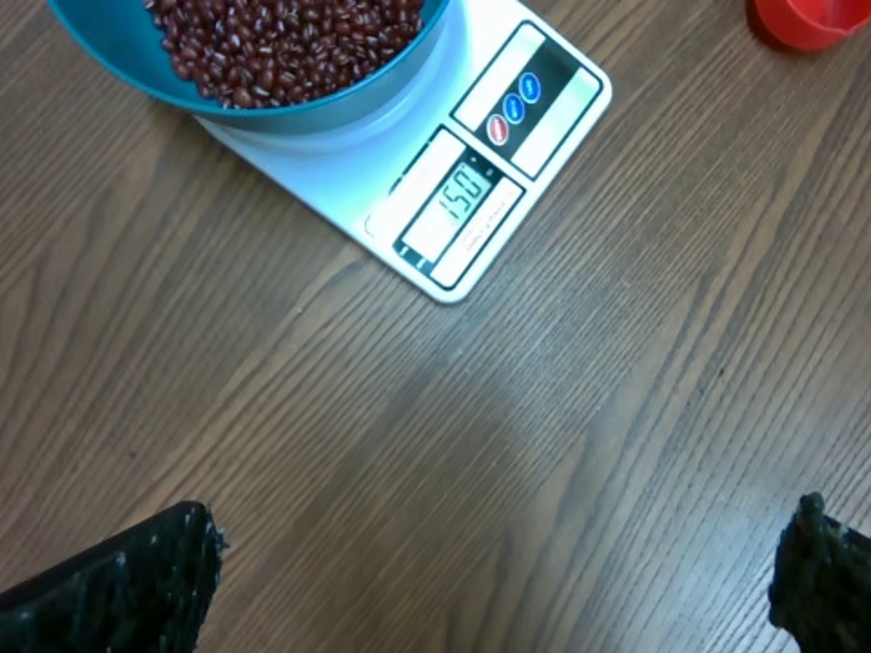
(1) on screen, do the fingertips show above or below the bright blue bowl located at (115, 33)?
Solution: Below.
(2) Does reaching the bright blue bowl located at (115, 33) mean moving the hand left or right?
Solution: Left.
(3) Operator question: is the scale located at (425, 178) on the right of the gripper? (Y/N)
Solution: N.
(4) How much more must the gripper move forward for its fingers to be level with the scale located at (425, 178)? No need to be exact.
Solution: 23 cm.
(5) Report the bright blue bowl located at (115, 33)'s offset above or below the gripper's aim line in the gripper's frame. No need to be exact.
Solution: 8 cm up.
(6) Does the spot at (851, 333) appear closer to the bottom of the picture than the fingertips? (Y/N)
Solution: N.
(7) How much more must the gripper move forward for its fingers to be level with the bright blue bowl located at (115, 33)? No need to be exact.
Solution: 20 cm.
